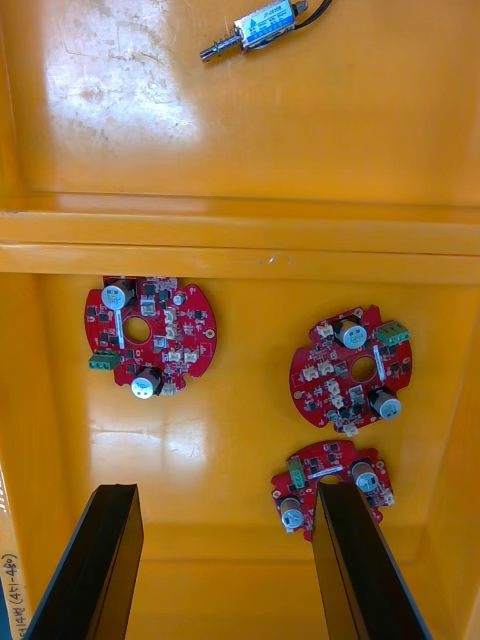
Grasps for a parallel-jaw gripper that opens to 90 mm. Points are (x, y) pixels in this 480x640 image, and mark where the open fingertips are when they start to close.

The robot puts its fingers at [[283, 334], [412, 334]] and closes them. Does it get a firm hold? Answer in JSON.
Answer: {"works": true}

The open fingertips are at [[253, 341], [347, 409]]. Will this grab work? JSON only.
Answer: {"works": false, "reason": "finger_hits_object"}

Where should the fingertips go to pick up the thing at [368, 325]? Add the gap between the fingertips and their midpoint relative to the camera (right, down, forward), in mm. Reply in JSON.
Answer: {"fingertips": [[281, 402], [405, 381]], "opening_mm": 89, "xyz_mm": [81, 59, 283]}

